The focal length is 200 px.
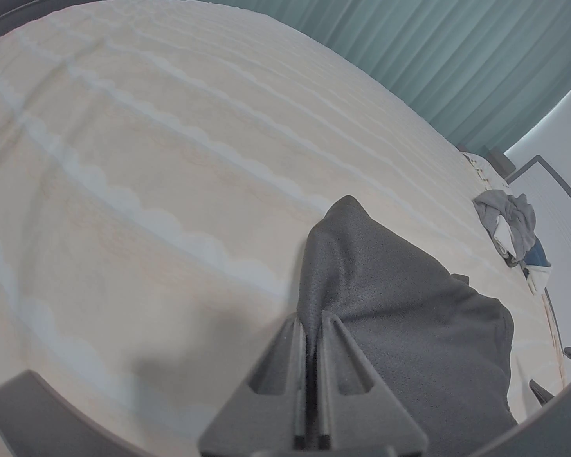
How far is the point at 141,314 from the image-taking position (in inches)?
3.15

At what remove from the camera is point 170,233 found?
10.5cm

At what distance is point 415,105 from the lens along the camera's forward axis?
1.141 meters

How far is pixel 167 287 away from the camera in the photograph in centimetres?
9.2

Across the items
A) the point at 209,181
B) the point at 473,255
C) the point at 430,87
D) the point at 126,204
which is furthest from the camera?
the point at 430,87

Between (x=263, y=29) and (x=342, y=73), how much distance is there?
295 millimetres

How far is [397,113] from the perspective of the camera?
1.820 ft

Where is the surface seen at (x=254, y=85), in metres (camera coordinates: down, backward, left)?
(-0.184, -0.228, 0.045)

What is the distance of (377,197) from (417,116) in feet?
3.496

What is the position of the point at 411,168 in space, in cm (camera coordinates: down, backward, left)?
(-10.4, -30.7, -22.0)

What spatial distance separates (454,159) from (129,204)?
1.050 meters

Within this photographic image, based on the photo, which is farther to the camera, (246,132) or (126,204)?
(246,132)

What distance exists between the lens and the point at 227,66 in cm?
22.9

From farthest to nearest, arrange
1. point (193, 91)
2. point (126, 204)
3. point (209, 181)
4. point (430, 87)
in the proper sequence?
point (430, 87) > point (193, 91) > point (209, 181) > point (126, 204)

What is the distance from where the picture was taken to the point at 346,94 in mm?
384

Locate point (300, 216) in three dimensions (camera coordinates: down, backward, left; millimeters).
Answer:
(-9, -149, -11)

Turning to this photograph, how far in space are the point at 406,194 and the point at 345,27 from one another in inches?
57.55

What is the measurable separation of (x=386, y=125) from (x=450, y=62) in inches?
50.99

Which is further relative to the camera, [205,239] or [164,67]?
[164,67]

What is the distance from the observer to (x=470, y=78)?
82.1 cm

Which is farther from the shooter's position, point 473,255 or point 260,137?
point 473,255

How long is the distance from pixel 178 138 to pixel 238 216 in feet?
0.264

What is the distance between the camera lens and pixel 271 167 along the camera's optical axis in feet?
0.535
